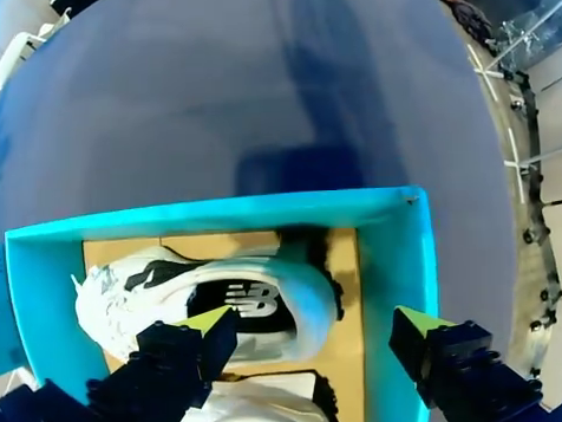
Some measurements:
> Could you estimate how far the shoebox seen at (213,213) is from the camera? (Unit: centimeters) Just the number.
11.6
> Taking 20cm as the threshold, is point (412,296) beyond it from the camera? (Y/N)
N
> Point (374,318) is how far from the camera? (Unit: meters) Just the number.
0.191
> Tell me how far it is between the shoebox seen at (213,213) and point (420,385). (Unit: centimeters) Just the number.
11.4
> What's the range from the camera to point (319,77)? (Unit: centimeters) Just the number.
26.9
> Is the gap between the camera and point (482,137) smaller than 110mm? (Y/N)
N
